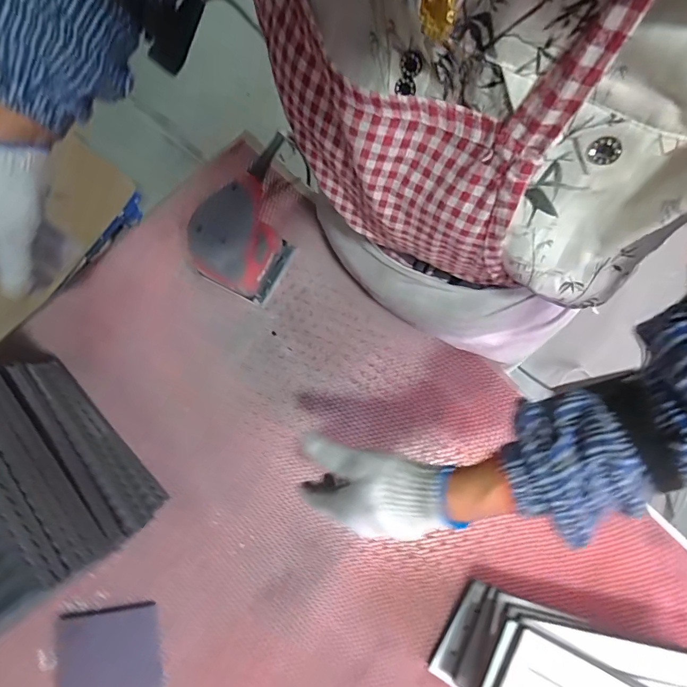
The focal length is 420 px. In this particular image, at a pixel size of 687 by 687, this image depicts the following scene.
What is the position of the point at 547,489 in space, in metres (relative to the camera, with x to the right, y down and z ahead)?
(0.137, 0.099, 0.286)

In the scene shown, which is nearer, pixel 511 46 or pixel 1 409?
pixel 511 46

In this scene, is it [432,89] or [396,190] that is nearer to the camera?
[432,89]

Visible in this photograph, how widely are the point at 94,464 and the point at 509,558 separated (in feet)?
1.719

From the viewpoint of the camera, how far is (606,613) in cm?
52.0

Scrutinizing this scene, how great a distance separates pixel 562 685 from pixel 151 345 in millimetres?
614

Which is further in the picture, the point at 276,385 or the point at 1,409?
the point at 276,385

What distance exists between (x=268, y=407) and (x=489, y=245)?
1.324 ft

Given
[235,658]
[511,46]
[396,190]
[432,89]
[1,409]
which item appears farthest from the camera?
[235,658]

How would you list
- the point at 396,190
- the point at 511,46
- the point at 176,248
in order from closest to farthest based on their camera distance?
the point at 511,46 → the point at 396,190 → the point at 176,248

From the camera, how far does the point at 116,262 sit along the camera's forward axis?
24.16 inches

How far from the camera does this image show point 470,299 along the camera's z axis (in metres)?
0.418

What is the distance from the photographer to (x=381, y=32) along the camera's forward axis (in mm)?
223

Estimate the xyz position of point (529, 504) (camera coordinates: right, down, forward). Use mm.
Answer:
(132, 115, 301)

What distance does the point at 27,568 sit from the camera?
335mm

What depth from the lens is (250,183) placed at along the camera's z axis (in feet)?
1.673

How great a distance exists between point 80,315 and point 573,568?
0.740 m

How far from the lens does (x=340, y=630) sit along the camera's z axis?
0.530 m

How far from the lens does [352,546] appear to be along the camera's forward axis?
0.542 m

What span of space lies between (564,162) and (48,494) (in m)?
0.497

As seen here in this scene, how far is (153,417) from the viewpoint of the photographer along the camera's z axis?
1.920 feet

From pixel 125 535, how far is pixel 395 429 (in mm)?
341

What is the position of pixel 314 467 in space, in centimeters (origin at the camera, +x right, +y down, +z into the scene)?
(-3.8, 16.4, 55.7)
